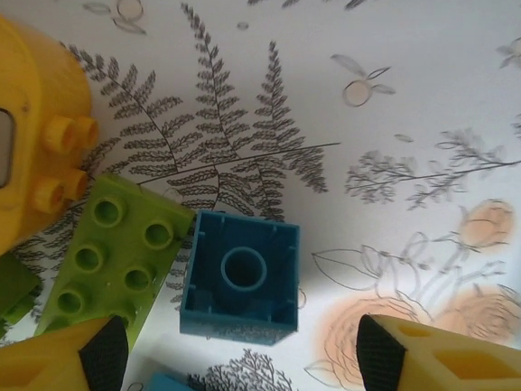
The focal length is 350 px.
### Which way should I slide the picture under the crop box to centre the light green studded brick at 116,252, right or left?
Right.

### On the horizontal interval spanning the centers of the blue square plastic brick at 240,277 and the light green studded brick at 116,252, which end, left or right, is the light green studded brick at 116,252 at?
Left.

